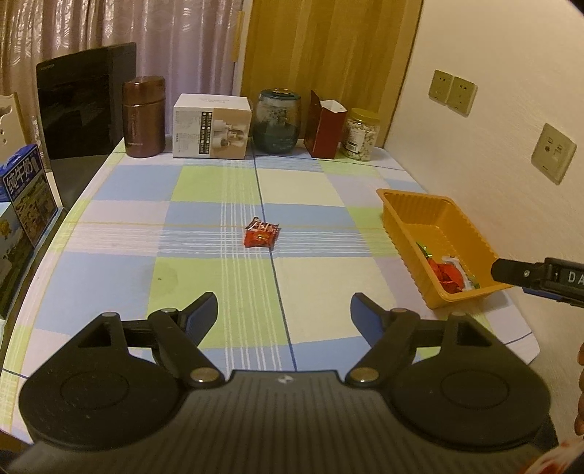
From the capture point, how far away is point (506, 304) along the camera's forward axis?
39.9 centimetres

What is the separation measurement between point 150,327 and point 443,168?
2.455 feet

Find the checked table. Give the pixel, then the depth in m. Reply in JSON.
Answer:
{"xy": [120, 269], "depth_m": 0.348}

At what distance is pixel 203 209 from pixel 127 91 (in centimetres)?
35.6

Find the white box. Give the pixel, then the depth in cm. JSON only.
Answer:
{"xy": [211, 125], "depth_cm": 59.3}

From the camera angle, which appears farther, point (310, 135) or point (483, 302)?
point (310, 135)

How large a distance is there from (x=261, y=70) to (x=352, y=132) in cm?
31.4

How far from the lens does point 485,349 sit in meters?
0.059

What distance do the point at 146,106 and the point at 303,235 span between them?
47.1 cm

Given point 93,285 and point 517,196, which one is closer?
point 93,285

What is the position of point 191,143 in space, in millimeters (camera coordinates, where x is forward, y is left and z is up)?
(609, 223, 212)

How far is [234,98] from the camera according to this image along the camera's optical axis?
65.6 centimetres

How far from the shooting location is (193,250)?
407mm

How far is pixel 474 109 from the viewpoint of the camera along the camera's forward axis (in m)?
0.494

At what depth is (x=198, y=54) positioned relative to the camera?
1221mm

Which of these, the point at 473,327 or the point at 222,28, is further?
the point at 222,28

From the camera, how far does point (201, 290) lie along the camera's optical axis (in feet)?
1.162

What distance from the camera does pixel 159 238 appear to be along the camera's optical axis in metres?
0.414

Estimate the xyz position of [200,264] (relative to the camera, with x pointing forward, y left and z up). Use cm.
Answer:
(39.0, 12.4, -4.9)
